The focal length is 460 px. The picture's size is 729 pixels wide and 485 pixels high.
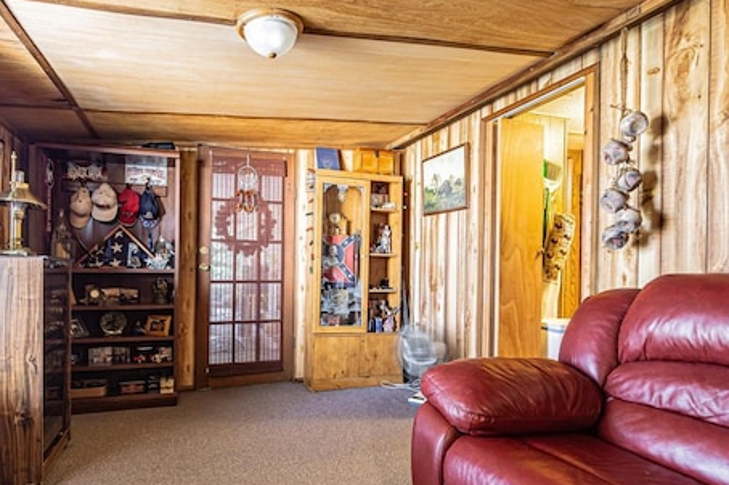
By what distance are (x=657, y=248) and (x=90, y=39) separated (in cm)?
273

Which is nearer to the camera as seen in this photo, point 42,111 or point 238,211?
point 42,111

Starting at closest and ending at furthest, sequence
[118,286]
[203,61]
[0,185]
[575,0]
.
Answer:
1. [575,0]
2. [203,61]
3. [0,185]
4. [118,286]

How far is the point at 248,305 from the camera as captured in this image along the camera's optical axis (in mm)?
4143

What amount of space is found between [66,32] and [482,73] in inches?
84.6

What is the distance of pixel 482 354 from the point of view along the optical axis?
10.4ft

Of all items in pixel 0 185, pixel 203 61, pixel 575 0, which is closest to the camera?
pixel 575 0

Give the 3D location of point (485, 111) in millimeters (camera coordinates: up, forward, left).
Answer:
(876, 3245, -809)

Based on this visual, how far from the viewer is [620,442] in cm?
158

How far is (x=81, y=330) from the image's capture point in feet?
11.2

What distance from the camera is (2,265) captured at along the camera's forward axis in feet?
6.63

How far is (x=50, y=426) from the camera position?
2.48m

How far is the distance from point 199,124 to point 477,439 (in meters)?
3.03

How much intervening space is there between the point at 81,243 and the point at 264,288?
1579 mm

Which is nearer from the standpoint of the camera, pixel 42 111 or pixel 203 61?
pixel 203 61

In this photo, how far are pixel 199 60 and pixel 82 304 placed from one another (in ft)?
7.27

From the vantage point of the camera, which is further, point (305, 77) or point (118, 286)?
point (118, 286)

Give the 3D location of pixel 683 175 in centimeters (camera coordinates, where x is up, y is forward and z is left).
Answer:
(26, 198, -128)

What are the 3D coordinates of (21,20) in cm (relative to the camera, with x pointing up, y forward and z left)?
(95, 193, 148)

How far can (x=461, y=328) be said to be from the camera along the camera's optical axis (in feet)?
11.3

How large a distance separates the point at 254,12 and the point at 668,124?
1.79m

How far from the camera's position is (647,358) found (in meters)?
1.69

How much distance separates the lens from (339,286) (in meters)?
4.11
